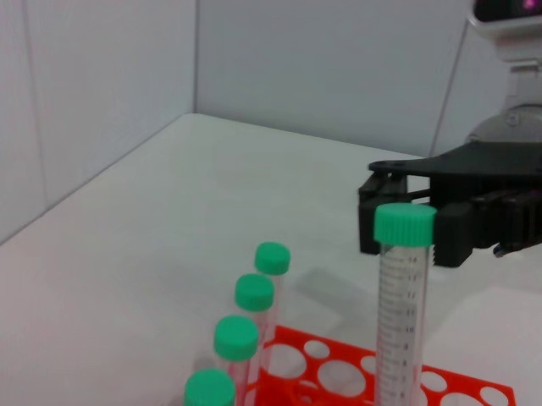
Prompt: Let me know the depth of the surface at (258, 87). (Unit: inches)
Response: Approximately 31.5 inches.

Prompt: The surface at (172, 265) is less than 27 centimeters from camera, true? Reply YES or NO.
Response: NO

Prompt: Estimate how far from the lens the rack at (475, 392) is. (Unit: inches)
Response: Close to 12.3 inches.

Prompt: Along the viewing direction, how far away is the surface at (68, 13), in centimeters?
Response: 48.3 centimeters.

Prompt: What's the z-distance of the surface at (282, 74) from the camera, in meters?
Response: I'd say 0.781 meters.

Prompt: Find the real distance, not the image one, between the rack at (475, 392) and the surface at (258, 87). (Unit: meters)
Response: ~0.586 meters

